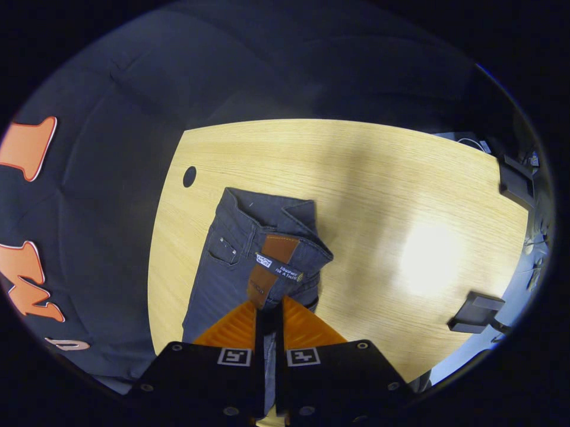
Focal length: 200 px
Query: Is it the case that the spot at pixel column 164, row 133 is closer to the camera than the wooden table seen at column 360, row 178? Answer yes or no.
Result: no
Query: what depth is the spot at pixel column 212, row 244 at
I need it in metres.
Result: 0.313 m
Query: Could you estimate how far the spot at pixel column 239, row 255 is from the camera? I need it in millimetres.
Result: 270 mm
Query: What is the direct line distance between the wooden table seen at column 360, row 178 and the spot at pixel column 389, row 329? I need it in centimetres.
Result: 21.1 cm
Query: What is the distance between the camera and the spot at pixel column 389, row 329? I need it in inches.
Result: 6.3 in
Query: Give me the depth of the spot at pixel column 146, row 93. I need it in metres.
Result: 0.285 m
